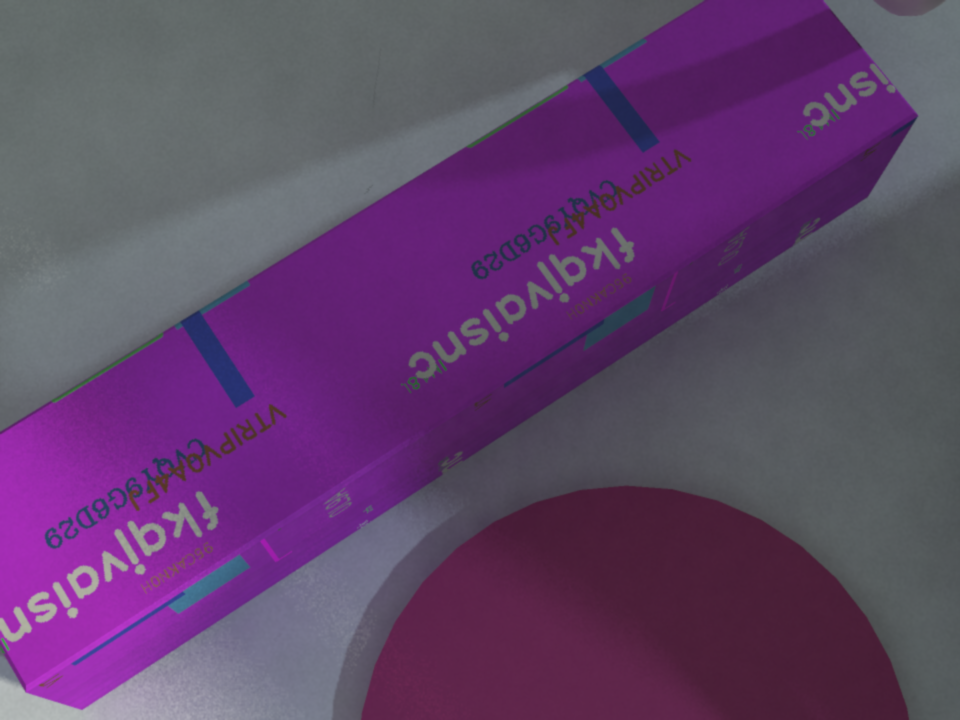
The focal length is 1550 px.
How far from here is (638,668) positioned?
0.955 feet

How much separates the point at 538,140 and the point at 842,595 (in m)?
0.10

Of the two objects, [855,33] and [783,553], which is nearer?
[783,553]

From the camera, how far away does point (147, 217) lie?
322 millimetres

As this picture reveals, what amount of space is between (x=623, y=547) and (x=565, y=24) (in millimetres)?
116

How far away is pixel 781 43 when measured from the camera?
289 millimetres

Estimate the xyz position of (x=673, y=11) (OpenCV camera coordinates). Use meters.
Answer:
(0.042, -0.076, 0.336)

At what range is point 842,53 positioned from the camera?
11.37 inches

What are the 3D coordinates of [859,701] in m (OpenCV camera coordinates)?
(0.071, 0.064, 0.290)

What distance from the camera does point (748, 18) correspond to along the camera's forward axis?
291 millimetres

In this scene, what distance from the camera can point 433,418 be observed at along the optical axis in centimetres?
26.8

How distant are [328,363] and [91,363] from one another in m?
0.07

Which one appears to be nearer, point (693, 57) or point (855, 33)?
point (693, 57)

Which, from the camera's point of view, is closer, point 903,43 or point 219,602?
point 219,602

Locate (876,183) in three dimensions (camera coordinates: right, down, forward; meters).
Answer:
(0.083, -0.037, 0.325)

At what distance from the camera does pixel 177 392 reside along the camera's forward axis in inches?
10.59

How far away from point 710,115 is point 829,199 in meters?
0.03

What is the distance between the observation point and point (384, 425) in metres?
0.27

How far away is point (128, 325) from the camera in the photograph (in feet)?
1.03

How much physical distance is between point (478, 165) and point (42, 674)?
0.12m

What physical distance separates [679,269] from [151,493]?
10.1 cm
